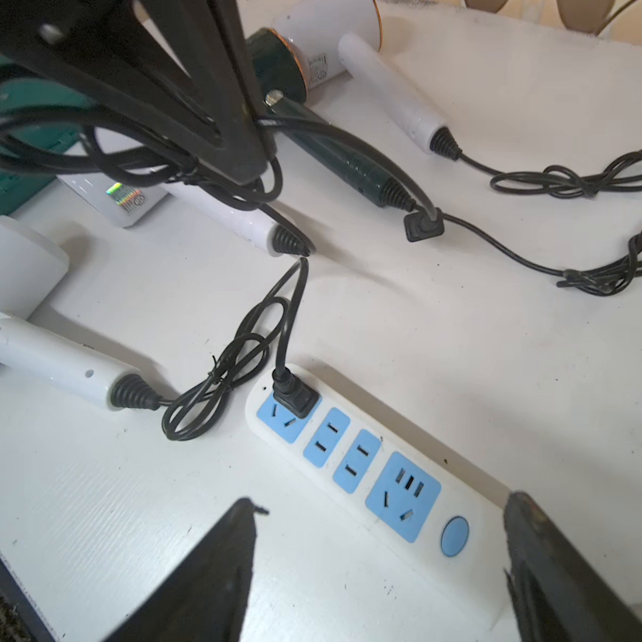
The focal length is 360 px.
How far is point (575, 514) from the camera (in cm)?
22.0
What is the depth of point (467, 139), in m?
0.374
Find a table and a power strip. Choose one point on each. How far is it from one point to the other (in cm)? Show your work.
Table: at (576, 389), depth ≈ 25.2 cm
Power strip: at (346, 462), depth ≈ 22.0 cm
Offset in the image plane ≈ 16.3 cm
Depth offset = 25.2 − 22.0 = 3.2 cm
Total distance = √(offset in the image plane² + depth offset²) = √(16.3² + 3.2²) = 16.6 cm
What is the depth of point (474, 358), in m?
0.270
